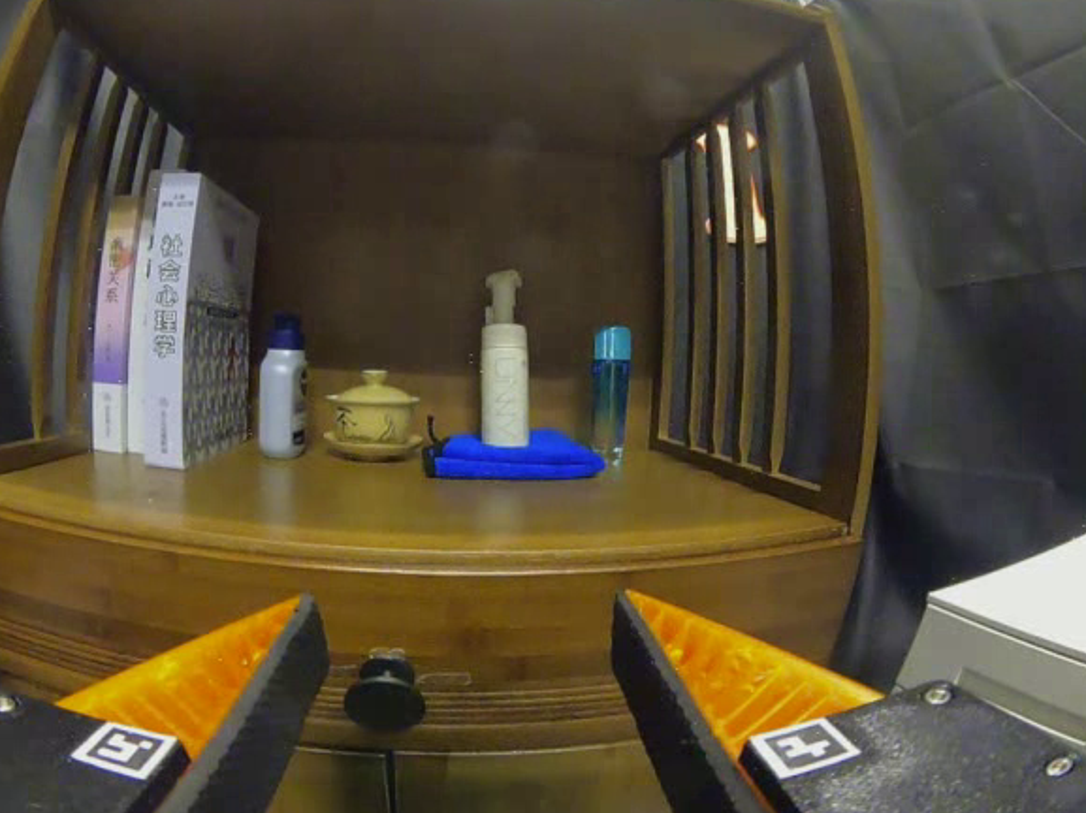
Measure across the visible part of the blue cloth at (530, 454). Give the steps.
Real span ≈ 12.6 cm
Edge pixels: (435, 454), (597, 454)
Apparent span = 597 − 435 = 162 px
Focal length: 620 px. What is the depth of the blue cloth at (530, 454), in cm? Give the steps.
Depth = focal length × real span / apparent span = 620 × 12.6 / 162 = 48.2 cm
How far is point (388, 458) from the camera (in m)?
0.507
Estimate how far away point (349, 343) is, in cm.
61.8
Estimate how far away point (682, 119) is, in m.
0.515
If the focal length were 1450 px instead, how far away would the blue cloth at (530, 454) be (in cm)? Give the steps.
Depth = focal length × real span / apparent span = 1450 × 12.6 / 162 = 112.8 cm
